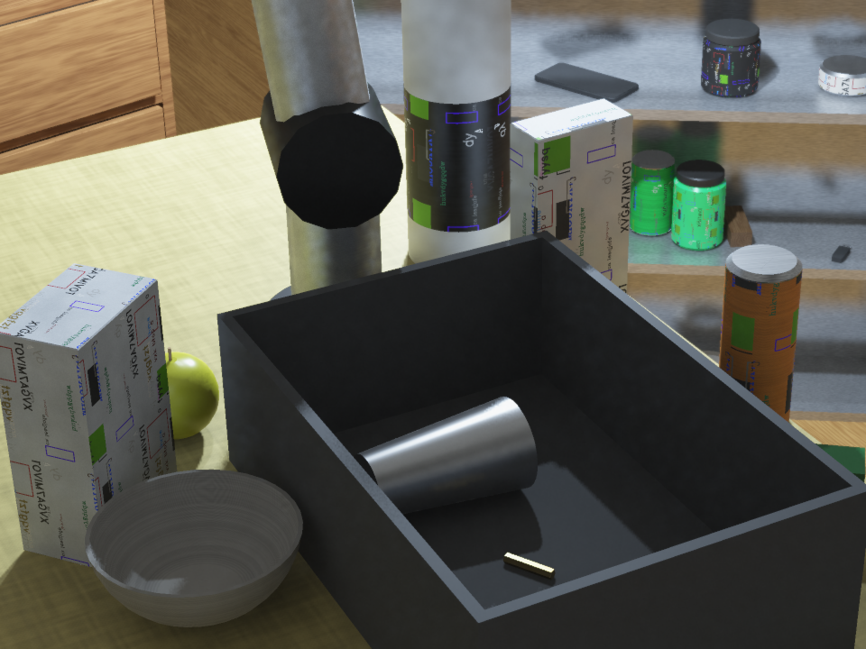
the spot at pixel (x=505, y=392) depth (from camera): 1.43 m
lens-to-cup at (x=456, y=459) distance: 1.27 m
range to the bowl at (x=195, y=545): 1.26 m
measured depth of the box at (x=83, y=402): 1.19 m
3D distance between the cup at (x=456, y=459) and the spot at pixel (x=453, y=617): 0.24 m
